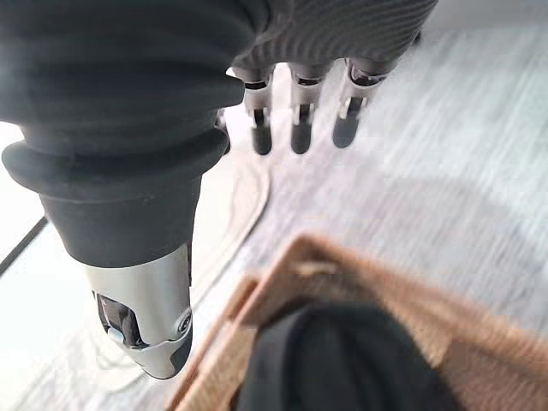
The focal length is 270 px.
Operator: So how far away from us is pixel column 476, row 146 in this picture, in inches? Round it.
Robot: 18 in
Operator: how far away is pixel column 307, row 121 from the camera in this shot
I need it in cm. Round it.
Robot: 18 cm
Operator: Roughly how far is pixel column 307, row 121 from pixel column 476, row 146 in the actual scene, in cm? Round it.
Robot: 43 cm
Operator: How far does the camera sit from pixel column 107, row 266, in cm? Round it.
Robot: 9 cm
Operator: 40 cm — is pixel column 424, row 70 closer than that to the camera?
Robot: no
